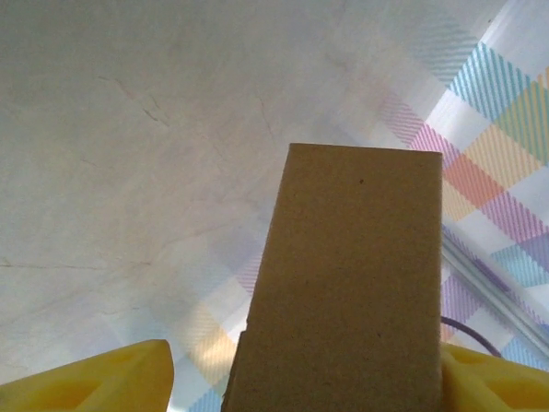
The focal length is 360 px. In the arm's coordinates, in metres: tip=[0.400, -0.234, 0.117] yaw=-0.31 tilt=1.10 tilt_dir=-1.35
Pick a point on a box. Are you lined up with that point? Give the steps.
Box: at (345, 305)
Spot straight below the gripper: (69, 123)
Offset right in the image ≈ 0.017 m
Offset up in the image ≈ 0.019 m (measured in the arm's xy plane; from this camera angle, the point appears below the landing spot)
Image right, in the arm's axes = (cos(yaw), sin(yaw)) = (cos(-0.31), sin(-0.31)) = (0.952, -0.305)
Image up, in the arm's axes = (-sin(yaw), cos(yaw)) = (0.305, 0.952)
Move = offset right * image right + offset up * image up = 0.017 * (0.952, -0.305) + 0.019 * (0.305, 0.952) = (0.022, 0.013) m
New position = tip + move = (0.400, -0.234) + (0.022, 0.013) = (0.422, -0.221) m
Distance to move = sqrt(0.022^2 + 0.013^2) = 0.026 m
Lined up (within 0.02 m)? 0.026 >= 0.02, so no
